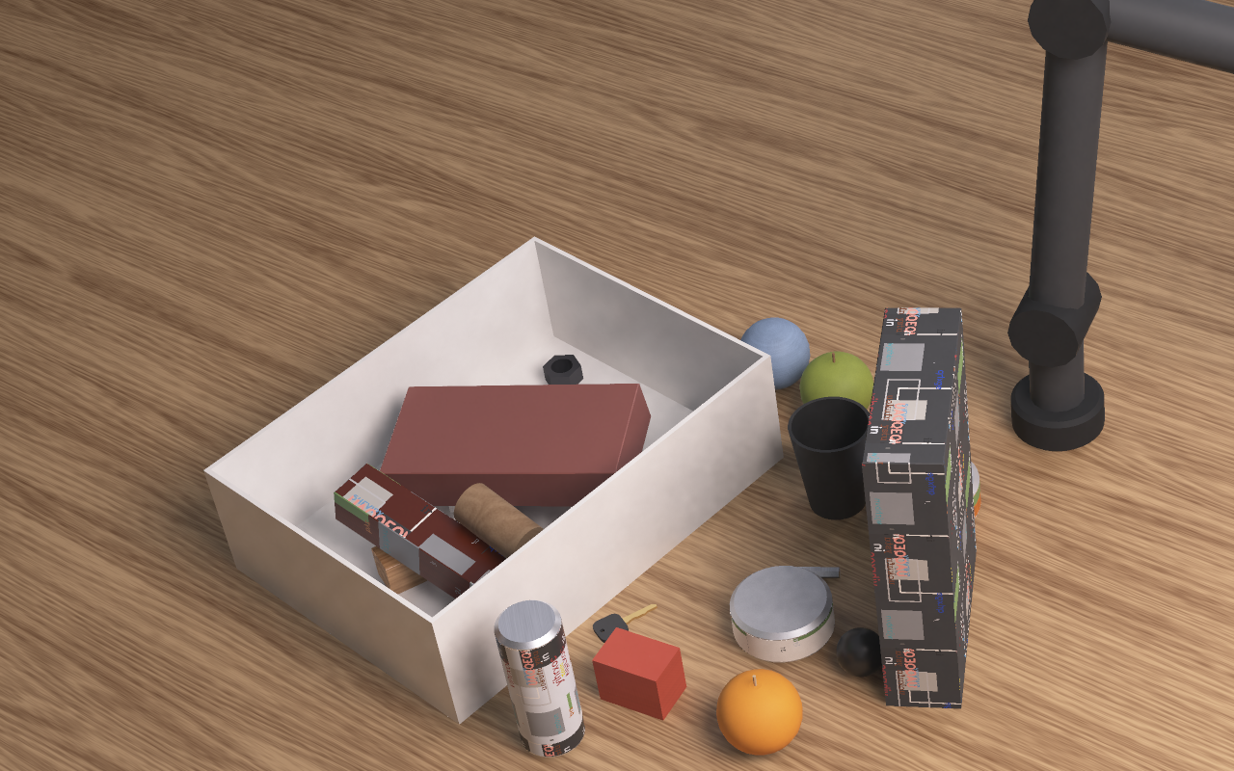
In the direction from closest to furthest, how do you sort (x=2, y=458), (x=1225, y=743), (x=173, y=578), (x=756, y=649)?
(x=1225, y=743) → (x=756, y=649) → (x=173, y=578) → (x=2, y=458)

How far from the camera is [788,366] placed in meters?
2.211

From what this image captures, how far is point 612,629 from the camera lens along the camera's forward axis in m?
2.042

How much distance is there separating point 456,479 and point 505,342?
0.231m

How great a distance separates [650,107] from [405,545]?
75.2cm

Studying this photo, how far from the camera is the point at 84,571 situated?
219.5cm

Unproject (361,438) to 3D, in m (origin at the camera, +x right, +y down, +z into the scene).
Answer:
(-0.234, 0.048, 2.214)

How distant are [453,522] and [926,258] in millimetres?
584

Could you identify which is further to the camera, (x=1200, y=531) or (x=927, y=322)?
(x=1200, y=531)

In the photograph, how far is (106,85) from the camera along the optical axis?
111.44 inches

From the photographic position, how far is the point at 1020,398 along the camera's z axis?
2.144 meters

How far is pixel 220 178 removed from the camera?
2.649m

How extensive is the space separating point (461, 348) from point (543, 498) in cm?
22.0

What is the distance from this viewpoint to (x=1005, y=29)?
265.6 centimetres

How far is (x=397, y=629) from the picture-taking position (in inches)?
77.66

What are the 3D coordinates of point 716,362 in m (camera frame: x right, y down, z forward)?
(0.089, -0.020, 2.165)

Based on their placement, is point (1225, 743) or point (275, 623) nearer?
point (1225, 743)
